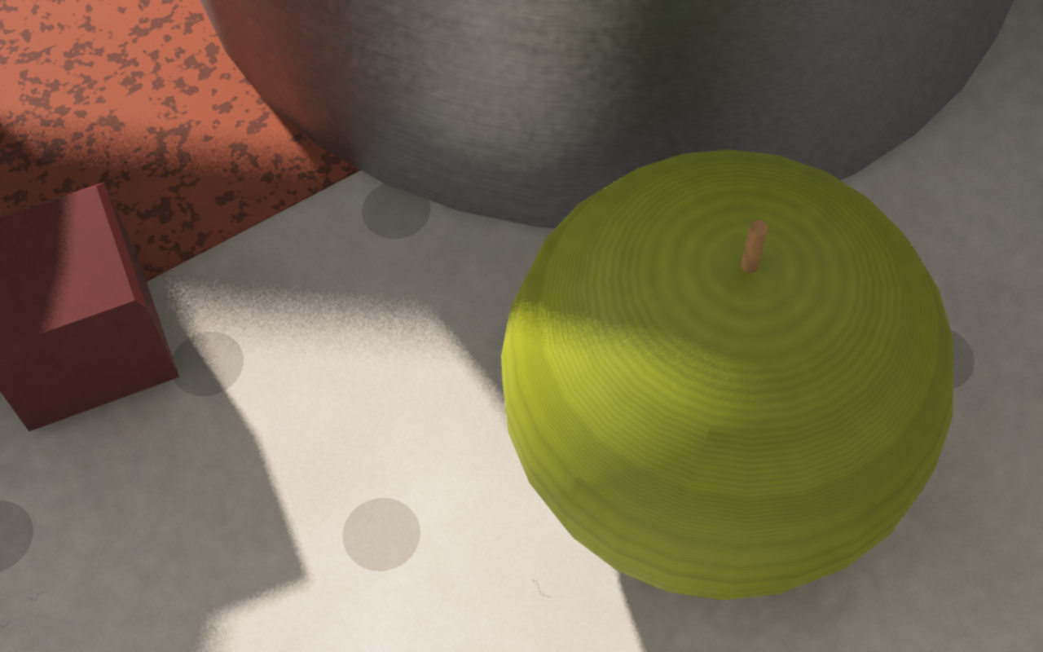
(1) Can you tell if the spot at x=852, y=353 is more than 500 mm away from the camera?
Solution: No.
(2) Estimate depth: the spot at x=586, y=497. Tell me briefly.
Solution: It's about 220 mm away.
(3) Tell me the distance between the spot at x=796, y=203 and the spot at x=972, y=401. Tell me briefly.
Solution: Straight line: 79 mm.
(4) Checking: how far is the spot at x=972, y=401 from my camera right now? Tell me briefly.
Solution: Looks like 275 mm.
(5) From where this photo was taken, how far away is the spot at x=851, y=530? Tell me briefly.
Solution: That's 217 mm.
